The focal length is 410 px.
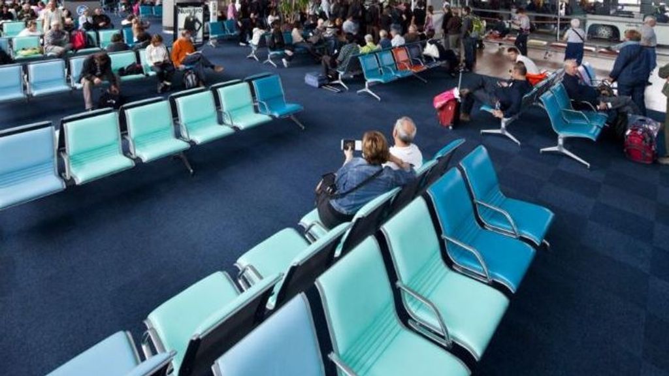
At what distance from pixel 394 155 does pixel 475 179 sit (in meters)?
0.69

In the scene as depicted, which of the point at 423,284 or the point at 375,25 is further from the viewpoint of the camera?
the point at 375,25

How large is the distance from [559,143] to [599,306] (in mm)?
2920

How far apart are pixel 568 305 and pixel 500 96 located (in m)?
3.41

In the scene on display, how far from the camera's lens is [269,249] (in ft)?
8.86

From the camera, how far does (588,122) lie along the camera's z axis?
205 inches

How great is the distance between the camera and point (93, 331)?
8.71 feet

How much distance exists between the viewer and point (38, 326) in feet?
8.84

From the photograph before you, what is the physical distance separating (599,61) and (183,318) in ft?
39.3

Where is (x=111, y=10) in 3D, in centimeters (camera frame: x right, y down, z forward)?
(-1156, -919, 2103)

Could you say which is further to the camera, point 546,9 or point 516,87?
point 546,9

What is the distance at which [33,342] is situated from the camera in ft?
8.42

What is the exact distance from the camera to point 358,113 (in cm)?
687

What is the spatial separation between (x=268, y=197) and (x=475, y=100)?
4.25 meters

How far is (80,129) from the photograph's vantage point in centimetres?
396

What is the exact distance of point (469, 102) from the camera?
6395 millimetres

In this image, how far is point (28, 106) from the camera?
22.5 ft

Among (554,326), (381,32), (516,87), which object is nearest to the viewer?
(554,326)

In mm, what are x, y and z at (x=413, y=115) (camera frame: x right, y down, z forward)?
(1323, -1213, 6820)

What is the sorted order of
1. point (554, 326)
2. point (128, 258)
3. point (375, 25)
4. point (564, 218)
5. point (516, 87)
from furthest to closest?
point (375, 25) → point (516, 87) → point (564, 218) → point (128, 258) → point (554, 326)

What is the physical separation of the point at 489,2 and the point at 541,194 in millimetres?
12844

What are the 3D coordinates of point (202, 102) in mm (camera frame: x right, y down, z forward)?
(-1582, -1033, 4879)

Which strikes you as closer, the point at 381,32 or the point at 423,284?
the point at 423,284
